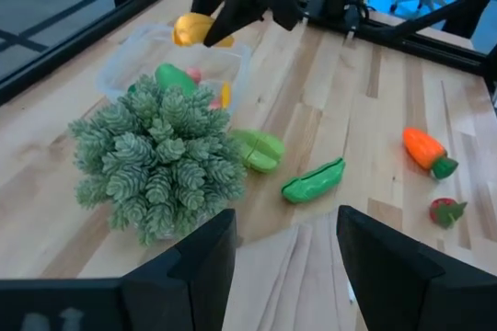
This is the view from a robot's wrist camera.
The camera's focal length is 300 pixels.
Question: If this photo were rotated a full 360 degrees, would the pepper at x=305, y=188 end up to the left or right of the strawberry at x=445, y=211?
A: right
B: left
Answer: B

Question: To make the strawberry at x=445, y=211 bump the pepper at x=305, y=188 by a sideways shove, should the shove go leftward or rightward, as the camera sees it?
A: rightward
B: leftward
Answer: B

